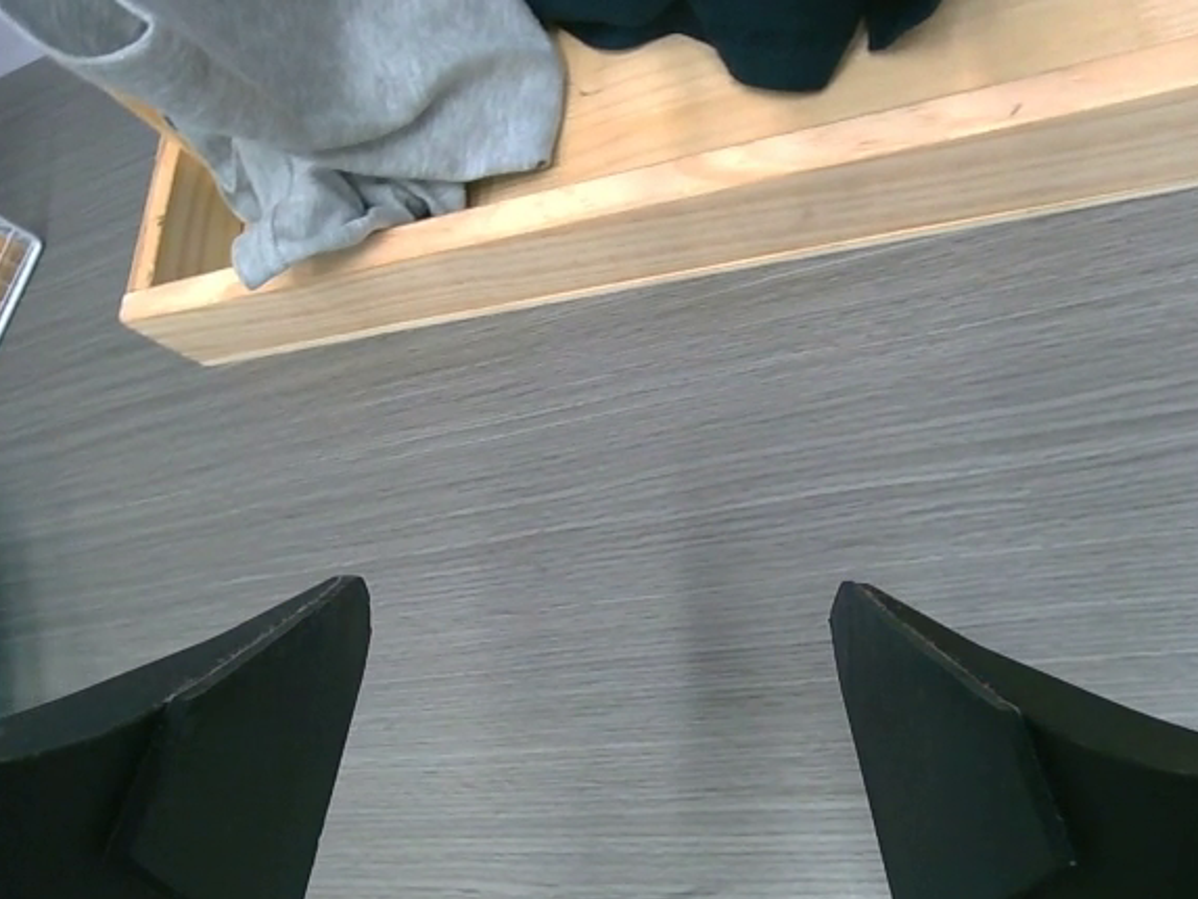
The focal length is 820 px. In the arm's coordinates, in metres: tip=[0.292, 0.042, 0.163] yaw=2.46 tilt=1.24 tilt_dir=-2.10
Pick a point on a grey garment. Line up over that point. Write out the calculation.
Grey garment: pixel (341, 120)
Where the gripper would land: (775, 684)
Gap right in the image ~ -0.139 m
Gap up in the image ~ 0.214 m
Image right, in the arm's axes = (cos(yaw), sin(yaw)) = (cos(2.46), sin(2.46)) = (-0.777, 0.630)
Image up, in the arm's axes = (-sin(yaw), cos(yaw)) = (-0.630, -0.777)
Move = gap right * image right + gap up * image up = -0.139 * (-0.777, 0.630) + 0.214 * (-0.630, -0.777) = (-0.027, -0.254) m
Goal = tip + move = (0.292, 0.042) + (-0.027, -0.254) = (0.265, -0.212) m
Length of the move = sqrt((-0.027)**2 + (-0.254)**2) = 0.255 m
Already lined up (within 0.02 m)? 0.255 >= 0.02, so no
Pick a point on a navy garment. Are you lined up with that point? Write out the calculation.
Navy garment: pixel (778, 42)
Where the gripper would land: (775, 684)
Gap right in the image ~ 0.024 m
Gap up in the image ~ 0.242 m
Image right, in the arm's axes = (cos(yaw), sin(yaw)) = (cos(2.46), sin(2.46)) = (-0.777, 0.630)
Image up, in the arm's axes = (-sin(yaw), cos(yaw)) = (-0.630, -0.777)
Move = gap right * image right + gap up * image up = 0.024 * (-0.777, 0.630) + 0.242 * (-0.630, -0.777) = (-0.171, -0.173) m
Goal = tip + move = (0.292, 0.042) + (-0.171, -0.173) = (0.121, -0.131) m
Length of the move = sqrt((-0.171)**2 + (-0.173)**2) = 0.243 m
Lined up (within 0.02 m)? 0.243 >= 0.02, so no
